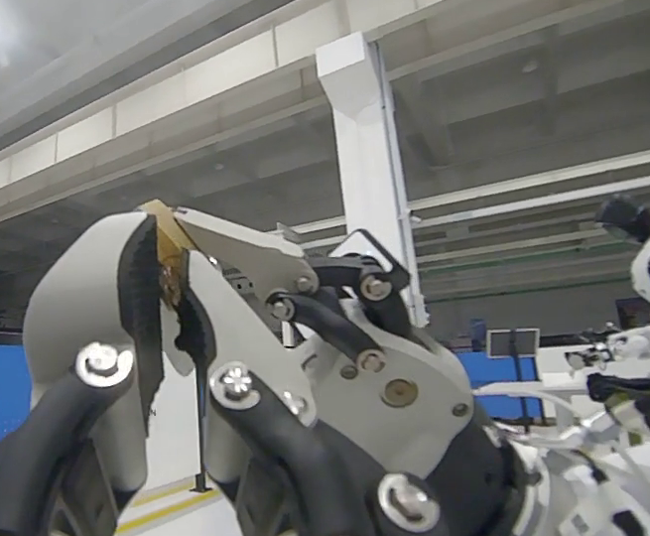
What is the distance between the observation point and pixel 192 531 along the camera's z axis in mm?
2524

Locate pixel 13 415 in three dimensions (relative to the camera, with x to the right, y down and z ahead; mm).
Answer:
(-1527, 754, 2073)

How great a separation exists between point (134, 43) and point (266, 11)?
8.173 ft

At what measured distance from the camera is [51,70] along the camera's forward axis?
8.404m

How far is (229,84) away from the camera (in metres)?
7.540

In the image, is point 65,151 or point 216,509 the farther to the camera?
point 65,151

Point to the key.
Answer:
[167,250]

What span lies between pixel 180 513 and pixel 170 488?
1.348 ft

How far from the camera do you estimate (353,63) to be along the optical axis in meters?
6.672

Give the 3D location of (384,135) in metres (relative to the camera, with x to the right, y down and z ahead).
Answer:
(0.826, -1.883, 7.170)

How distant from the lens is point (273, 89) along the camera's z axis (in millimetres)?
7818

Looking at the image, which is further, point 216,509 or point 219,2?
point 219,2

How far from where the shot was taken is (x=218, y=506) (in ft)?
9.878

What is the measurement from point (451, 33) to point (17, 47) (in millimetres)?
7522

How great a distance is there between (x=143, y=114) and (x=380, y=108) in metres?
4.071

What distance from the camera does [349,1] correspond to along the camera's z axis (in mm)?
7043

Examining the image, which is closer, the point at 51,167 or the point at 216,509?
the point at 216,509

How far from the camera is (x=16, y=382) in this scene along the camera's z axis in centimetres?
211.0
